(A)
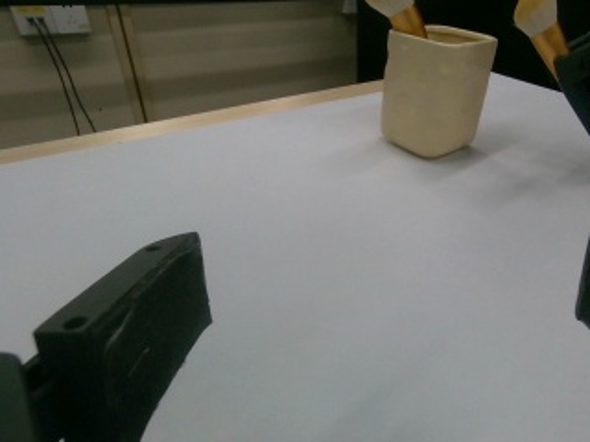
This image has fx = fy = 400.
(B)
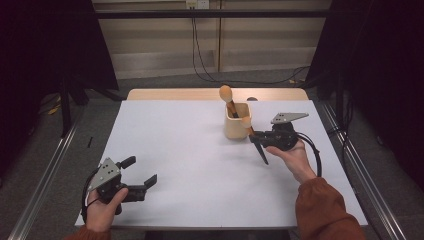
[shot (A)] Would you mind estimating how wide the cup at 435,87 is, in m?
approximately 0.099 meters
